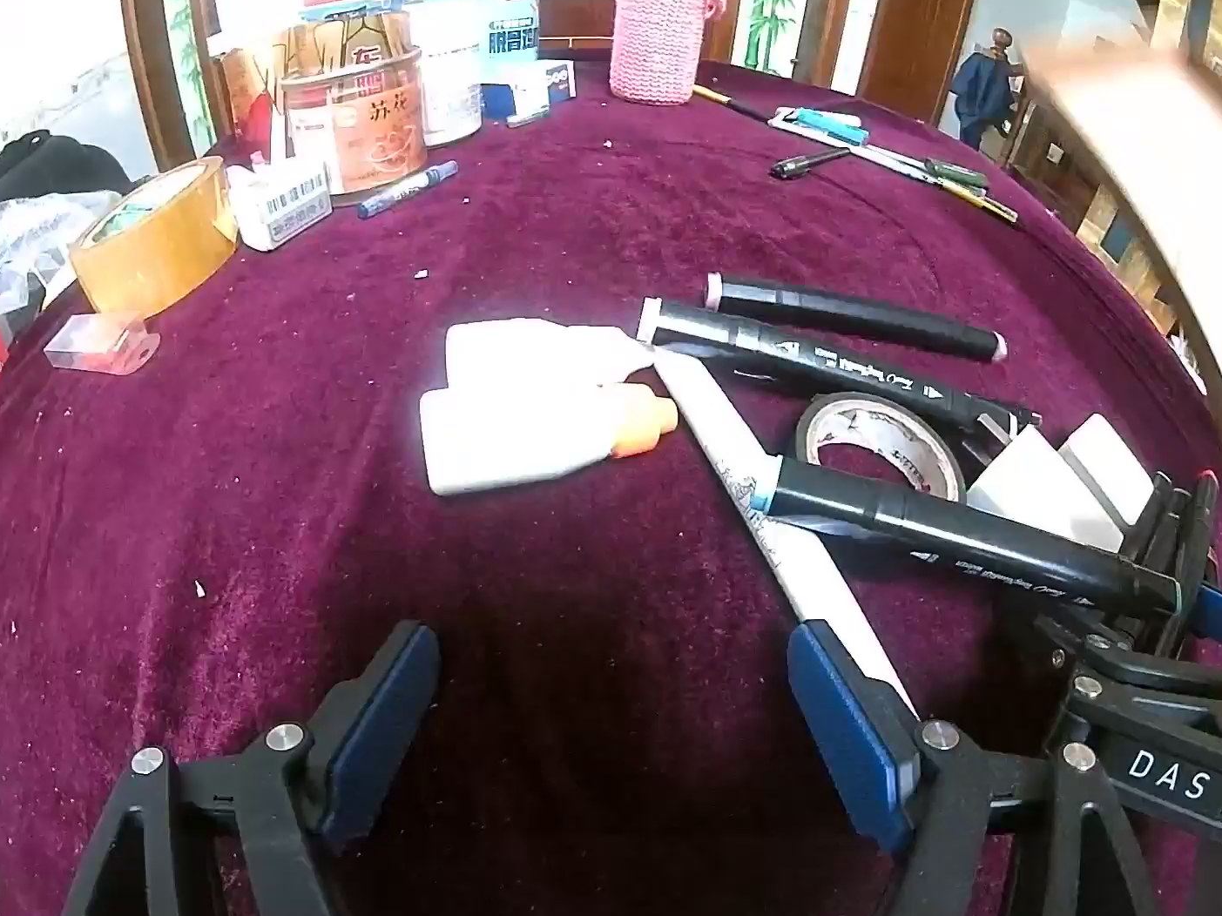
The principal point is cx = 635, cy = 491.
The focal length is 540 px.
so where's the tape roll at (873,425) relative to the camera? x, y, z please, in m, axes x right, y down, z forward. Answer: [0.084, -0.018, 0.157]
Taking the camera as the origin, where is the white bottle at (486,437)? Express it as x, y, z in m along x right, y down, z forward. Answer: [-0.030, -0.010, 0.128]
